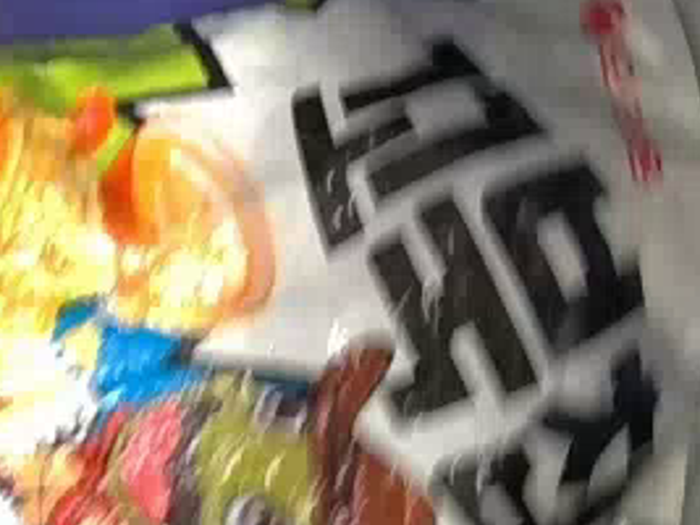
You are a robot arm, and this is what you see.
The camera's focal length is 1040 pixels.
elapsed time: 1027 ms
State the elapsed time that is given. 1027 ms
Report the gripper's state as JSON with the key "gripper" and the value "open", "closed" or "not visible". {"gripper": "not visible"}
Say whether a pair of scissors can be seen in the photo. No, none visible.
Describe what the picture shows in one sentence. A blurry close-up of shiny, mostly white packaging with large black characters and colorful orange, yellow, green, blue and red printed artwork.
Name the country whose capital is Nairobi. Kenya
Let me know the depth of the bag seen at 313,329. Give it in cm. 20.0
Tell me the distance between the surface at 661,471 and the bag seen at 313,329. Give it in cm. 7.6
Find the distance between the surface at 40,321 and the camera. Give it in cm. 20.5
distance camera the surface at 661,471
Give it in cm. 20.5
